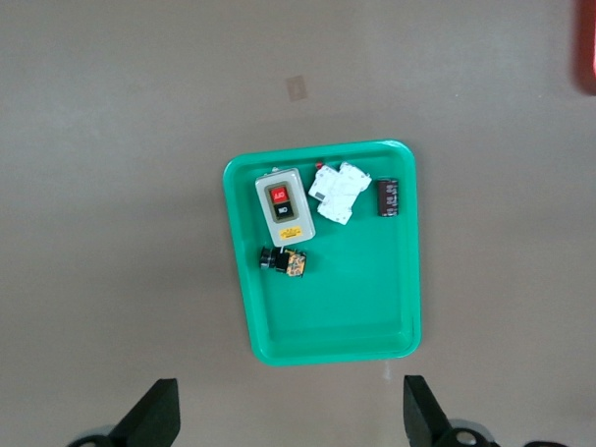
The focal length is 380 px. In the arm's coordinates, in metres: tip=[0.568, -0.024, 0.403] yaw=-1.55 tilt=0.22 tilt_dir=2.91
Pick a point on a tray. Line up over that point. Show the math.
Tray: pixel (352, 308)
Where the gripper would land: (324, 204)
Offset right in the image ~ 0.040 m
Offset up in the image ~ -0.175 m
Image right, in the arm's axes = (cos(yaw), sin(yaw)) = (cos(-1.55), sin(-1.55)) = (0.021, -1.000)
Image up, in the arm's axes = (-sin(yaw), cos(yaw)) = (1.000, 0.021)
Move = offset right * image right + offset up * image up = 0.040 * (0.021, -1.000) + (-0.175) * (1.000, 0.021) = (-0.174, -0.044) m
Target = tip + move = (0.568, -0.024) + (-0.174, -0.044) = (0.394, -0.068) m
Length of the move = sqrt((-0.174)**2 + (-0.044)**2) = 0.179 m
Lined up to begin with (within 0.02 m)? 0.179 >= 0.02, so no
